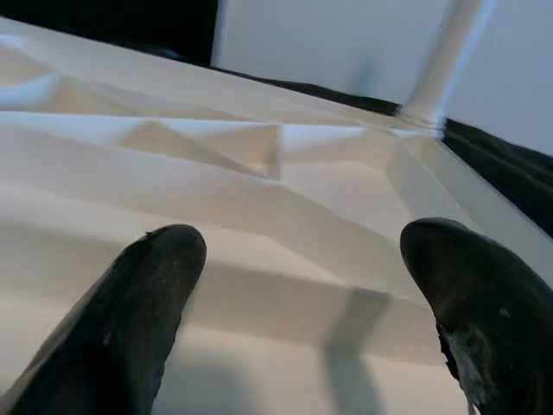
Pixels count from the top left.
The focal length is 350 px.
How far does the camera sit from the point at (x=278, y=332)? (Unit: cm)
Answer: The depth is 12.5 cm.
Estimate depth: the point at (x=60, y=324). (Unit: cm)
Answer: 6.4 cm or so.
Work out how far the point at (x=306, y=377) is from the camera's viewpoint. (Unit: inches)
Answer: I'd estimate 4.6 in.
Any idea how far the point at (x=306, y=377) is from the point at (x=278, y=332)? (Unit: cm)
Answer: Just about 1.7 cm.
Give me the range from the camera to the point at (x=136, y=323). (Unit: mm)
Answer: I'd estimate 67 mm.
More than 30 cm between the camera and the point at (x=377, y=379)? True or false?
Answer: False.
